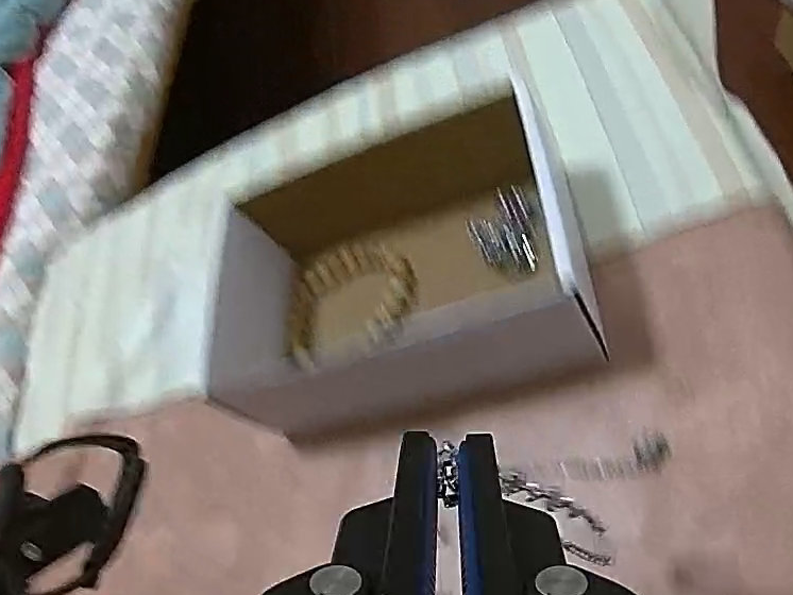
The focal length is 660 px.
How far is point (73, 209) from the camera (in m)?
0.60
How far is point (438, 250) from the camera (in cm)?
36.4
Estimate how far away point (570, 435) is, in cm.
28.4
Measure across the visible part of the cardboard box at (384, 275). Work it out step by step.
Real span ≈ 13.7 cm
Opposite edges: (353, 154), (419, 408)
Span in pixels = √((419 − 353)² + (408 − 154)²) = 262 px
